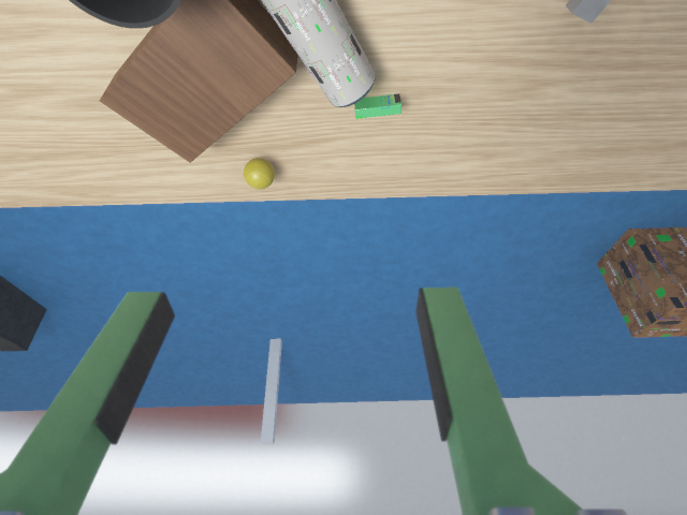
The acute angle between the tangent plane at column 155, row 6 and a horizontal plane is 88 deg.
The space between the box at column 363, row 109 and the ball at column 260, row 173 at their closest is 0.13 m.
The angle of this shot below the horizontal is 35 deg.
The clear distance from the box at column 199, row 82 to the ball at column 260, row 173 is 0.06 m.
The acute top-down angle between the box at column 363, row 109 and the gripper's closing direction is 6 deg.
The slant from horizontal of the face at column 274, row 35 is 90 deg.
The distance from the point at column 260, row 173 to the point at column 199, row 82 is 0.13 m.
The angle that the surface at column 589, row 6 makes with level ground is 0 deg.
